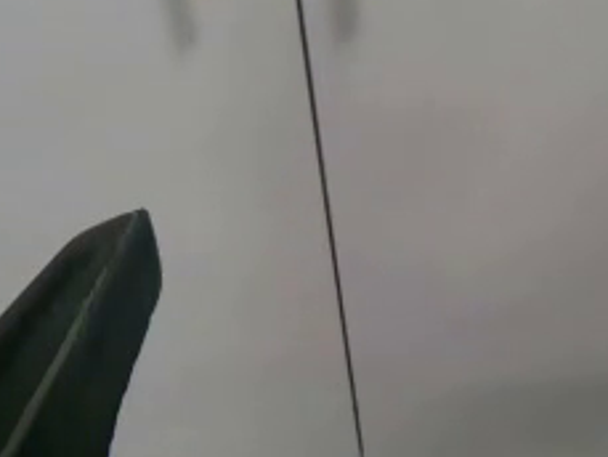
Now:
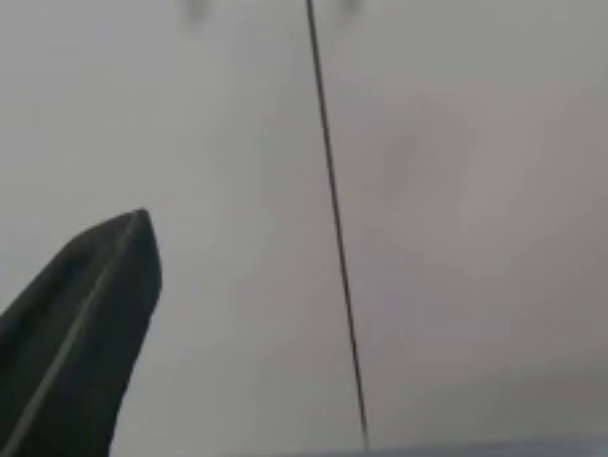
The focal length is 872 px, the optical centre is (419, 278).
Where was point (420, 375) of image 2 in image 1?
[419, 402]
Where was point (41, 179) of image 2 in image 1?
[24, 208]
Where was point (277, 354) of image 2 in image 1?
[271, 381]
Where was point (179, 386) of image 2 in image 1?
[170, 413]
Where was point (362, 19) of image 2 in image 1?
[358, 46]
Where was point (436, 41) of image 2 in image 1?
[436, 67]
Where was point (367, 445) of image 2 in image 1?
out of view
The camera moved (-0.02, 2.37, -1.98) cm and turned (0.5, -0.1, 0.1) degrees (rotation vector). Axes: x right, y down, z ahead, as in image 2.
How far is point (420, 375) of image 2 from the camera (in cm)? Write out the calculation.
Same point in image 1: (419, 402)
Lens distortion: small
With the camera's turn undone = (419, 402) rotated by (-0.5, 0.1, -0.1) degrees = (421, 410)
Parallax in y = 410 - 375 = 35 px
Pixels from centre = 410 - 278 = 132 px
Depth = (focal length · move down - pixels from centre · move ahead) / parallax = (872 · 2.37 - 132 · (-1.98)) / 35 = (2066.64 - (-261.36)) / 35 = 2328 / 35 = 66.5 cm
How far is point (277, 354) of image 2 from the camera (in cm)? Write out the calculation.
Same point in image 1: (271, 381)
Lens distortion: small
With the camera's turn undone = (271, 381) rotated by (-0.5, 0.1, -0.1) degrees = (273, 389)
Parallax in y = 389 - 354 = 35 px
Pixels from centre = 389 - 278 = 111 px
Depth = (focal length · move down - pixels from centre · move ahead) / parallax = (872 · 2.37 - 111 · (-1.98)) / 35 = (2066.64 - (-219.78)) / 35 = 2286.42 / 35 = 65.3 cm
